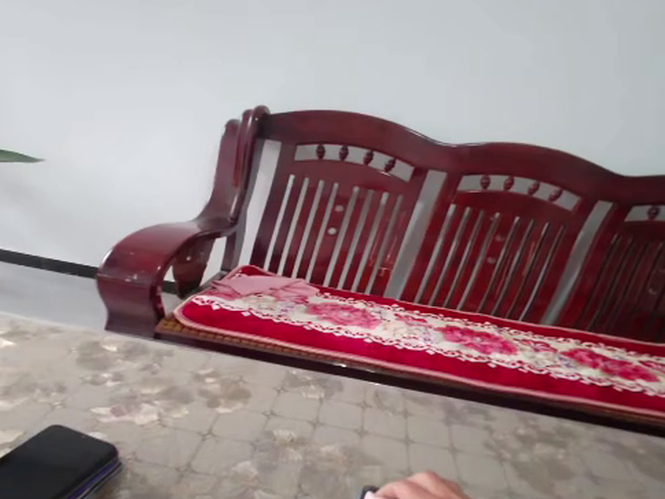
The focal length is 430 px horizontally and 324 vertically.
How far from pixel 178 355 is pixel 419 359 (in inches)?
20.56

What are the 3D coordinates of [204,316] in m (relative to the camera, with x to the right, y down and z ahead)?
(-0.280, 0.198, 0.920)

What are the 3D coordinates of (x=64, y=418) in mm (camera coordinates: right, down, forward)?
(-292, 242, 431)

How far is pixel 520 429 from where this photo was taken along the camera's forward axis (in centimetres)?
54.0

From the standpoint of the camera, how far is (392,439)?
48.0cm

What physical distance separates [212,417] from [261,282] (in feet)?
2.627

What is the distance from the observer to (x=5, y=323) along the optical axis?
1.966ft

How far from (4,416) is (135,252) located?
0.507 meters

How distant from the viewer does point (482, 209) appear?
4.416ft

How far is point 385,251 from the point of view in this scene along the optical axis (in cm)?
134.4

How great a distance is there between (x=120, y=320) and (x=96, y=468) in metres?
0.609

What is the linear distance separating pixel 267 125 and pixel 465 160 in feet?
1.922

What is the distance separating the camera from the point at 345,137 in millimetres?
1322

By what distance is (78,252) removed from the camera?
67.62 inches

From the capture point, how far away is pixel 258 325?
922 mm

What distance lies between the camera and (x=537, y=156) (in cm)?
130.0

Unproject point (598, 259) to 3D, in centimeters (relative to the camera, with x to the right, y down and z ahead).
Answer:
(81.7, 5.1, 135.8)
